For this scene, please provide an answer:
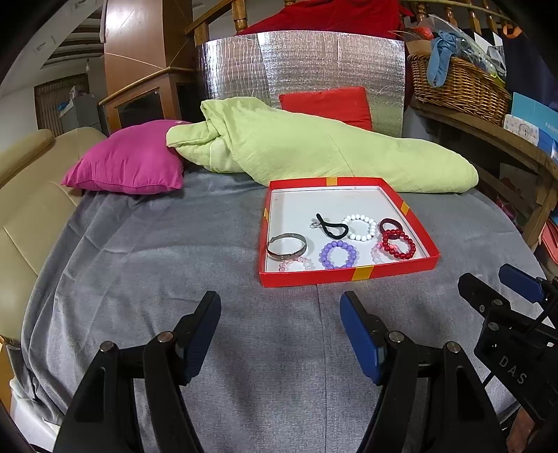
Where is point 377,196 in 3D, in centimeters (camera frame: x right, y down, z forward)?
(22.0, -9.6, 43.4)

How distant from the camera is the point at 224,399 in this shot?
0.551 feet

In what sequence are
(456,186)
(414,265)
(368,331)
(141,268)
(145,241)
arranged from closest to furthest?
(368,331) < (414,265) < (141,268) < (145,241) < (456,186)

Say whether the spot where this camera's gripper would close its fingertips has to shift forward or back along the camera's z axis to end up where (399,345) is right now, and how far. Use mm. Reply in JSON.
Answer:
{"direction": "back", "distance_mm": 65}

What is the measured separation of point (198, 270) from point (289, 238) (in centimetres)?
15.6

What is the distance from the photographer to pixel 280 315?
247 mm

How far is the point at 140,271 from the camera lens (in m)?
0.32

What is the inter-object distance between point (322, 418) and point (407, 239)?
11.36 inches

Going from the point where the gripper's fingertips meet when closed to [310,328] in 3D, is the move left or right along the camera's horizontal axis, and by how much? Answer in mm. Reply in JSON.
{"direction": "right", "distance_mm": 37}

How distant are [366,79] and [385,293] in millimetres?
1007

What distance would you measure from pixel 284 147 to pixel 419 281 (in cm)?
37.9

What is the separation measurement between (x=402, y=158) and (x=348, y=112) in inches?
20.75

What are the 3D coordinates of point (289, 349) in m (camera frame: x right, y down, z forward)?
(0.012, 0.121, 0.211)

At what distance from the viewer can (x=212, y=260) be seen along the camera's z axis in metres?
0.33

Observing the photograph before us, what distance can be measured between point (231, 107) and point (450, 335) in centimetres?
66.0

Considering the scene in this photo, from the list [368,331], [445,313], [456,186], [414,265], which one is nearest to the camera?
[368,331]

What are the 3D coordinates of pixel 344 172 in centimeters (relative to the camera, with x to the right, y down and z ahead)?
(15.2, -15.5, 46.4)

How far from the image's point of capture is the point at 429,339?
0.616 feet

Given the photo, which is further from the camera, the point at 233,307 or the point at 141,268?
the point at 141,268

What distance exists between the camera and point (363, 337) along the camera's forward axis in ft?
0.26

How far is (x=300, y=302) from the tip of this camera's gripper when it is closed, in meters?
0.14

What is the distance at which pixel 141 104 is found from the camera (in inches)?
27.19

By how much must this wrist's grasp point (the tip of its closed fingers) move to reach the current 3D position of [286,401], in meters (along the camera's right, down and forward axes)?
(0.008, 0.125, 0.036)

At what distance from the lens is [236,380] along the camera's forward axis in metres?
0.18

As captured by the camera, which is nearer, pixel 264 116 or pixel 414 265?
pixel 414 265

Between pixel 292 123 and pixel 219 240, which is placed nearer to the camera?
pixel 219 240

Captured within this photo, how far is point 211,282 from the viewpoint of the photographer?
11.56 inches
